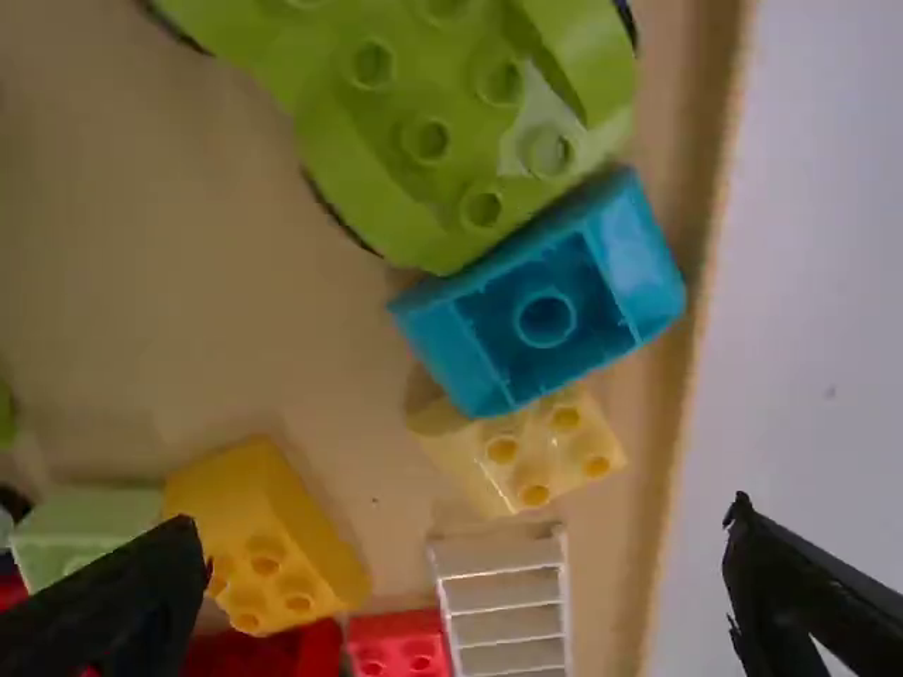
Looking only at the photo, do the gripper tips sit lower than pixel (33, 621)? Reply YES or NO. NO
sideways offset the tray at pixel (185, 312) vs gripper left by 0.069 m
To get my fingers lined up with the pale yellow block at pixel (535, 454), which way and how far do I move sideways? right by 0.017 m
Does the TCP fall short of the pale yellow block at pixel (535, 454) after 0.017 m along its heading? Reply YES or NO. YES
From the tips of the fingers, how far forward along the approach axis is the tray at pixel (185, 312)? 0.055 m
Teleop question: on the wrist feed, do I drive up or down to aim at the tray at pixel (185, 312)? up
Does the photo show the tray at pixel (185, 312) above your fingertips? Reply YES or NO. YES
